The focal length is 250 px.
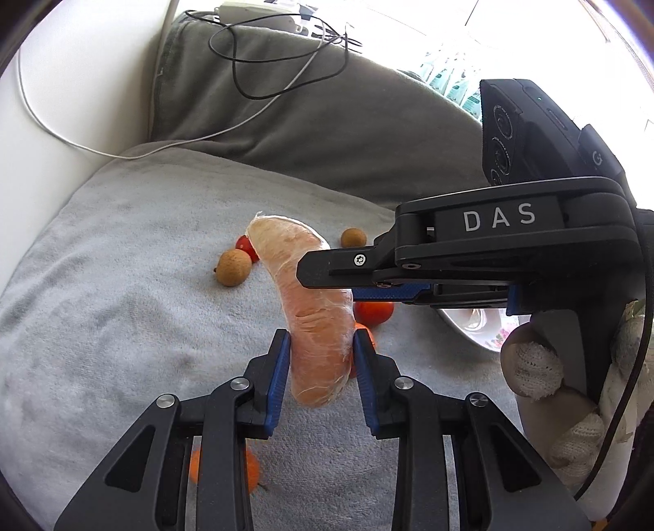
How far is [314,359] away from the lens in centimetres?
11.3

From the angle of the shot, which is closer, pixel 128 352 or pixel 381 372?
pixel 381 372

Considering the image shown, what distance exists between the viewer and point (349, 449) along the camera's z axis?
13.3cm

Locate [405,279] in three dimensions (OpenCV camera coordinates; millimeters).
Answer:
(29, 3, 84)

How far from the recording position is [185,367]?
0.439ft

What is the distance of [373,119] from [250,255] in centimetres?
25.0

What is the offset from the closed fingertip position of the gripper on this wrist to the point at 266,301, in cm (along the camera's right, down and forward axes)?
(-4.3, -1.1, 6.2)

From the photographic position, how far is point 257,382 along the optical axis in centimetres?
8.0

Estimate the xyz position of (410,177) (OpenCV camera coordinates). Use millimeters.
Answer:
(137, -145, 356)

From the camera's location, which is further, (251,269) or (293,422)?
(251,269)

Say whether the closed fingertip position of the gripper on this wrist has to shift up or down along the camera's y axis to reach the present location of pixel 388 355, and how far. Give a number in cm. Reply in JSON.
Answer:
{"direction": "down", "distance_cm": 3.5}

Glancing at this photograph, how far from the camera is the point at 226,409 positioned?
2.50 inches

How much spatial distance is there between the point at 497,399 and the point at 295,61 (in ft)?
1.499

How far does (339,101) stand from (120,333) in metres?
0.345

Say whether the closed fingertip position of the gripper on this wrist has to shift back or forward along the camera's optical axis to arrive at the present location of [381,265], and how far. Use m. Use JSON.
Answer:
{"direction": "back", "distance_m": 0.042}

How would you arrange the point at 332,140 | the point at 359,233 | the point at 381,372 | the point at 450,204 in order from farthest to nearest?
1. the point at 332,140
2. the point at 359,233
3. the point at 381,372
4. the point at 450,204

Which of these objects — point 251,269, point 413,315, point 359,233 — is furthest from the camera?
point 359,233

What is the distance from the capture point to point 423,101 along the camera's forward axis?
267mm

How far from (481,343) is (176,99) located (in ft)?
1.595

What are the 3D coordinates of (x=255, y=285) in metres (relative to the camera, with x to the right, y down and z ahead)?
(-0.054, 0.012, 0.198)

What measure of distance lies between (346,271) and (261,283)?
0.115 m

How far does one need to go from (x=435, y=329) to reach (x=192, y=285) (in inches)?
8.96

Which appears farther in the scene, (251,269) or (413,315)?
(413,315)

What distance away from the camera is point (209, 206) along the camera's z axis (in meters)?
0.232

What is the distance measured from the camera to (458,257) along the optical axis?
0.060 meters

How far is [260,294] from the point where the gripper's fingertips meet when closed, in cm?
8.2

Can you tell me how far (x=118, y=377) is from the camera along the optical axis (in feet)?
0.353
